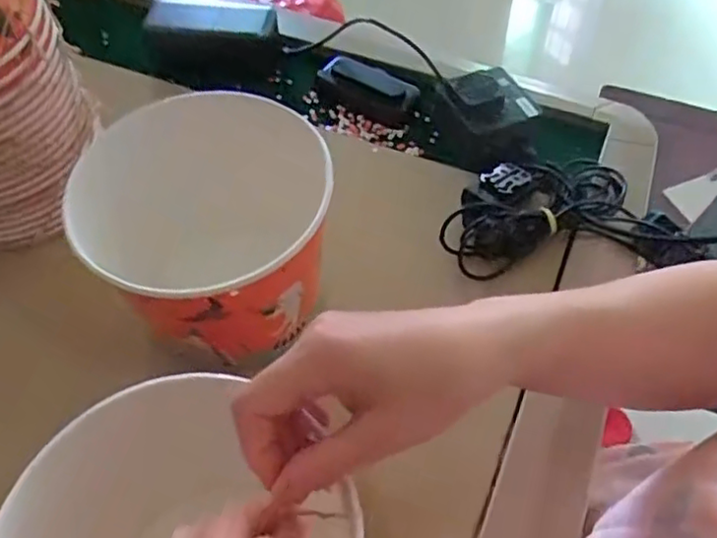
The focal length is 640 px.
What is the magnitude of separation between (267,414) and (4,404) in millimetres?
559

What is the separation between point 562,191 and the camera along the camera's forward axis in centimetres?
53.7

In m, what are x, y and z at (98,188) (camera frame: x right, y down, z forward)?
(-0.173, -0.053, 0.431)

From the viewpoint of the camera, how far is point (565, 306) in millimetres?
309

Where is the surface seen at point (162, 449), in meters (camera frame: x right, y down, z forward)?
(-0.099, 0.091, 0.326)

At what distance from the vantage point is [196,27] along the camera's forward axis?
66.6 centimetres

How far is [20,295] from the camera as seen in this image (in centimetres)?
69.5

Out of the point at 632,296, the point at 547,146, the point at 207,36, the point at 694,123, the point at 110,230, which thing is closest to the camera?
the point at 632,296

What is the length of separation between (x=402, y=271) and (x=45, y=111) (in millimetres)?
323

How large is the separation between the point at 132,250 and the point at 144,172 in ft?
0.176

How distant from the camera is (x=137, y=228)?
1.461 feet

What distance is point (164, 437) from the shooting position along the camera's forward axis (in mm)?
327

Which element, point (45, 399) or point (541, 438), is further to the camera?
point (45, 399)

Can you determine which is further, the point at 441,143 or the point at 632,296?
the point at 441,143

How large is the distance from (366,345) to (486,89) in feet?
1.235

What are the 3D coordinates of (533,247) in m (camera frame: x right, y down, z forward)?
(0.148, -0.018, 0.543)

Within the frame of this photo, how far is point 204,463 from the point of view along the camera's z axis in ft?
1.091

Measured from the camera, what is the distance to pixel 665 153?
108.5 cm

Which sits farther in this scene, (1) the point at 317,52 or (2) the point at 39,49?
(1) the point at 317,52

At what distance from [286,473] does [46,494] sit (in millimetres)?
116

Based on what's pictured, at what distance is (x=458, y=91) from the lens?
573mm

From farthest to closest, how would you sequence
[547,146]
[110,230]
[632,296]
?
[547,146] → [110,230] → [632,296]

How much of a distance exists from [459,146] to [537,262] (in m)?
0.137
